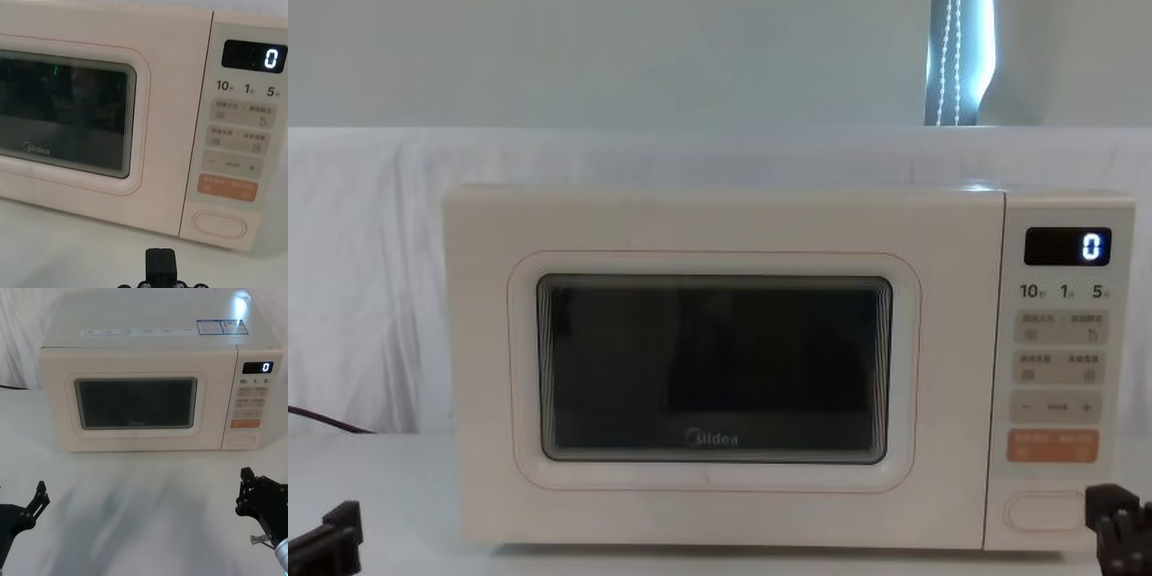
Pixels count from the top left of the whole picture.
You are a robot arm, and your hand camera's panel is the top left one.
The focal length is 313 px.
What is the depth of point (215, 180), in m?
0.314
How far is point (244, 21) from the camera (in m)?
0.257
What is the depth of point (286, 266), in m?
0.344
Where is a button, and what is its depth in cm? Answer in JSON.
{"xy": [220, 224], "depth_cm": 33.0}
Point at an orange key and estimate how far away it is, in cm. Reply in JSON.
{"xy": [228, 188], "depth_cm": 31.4}
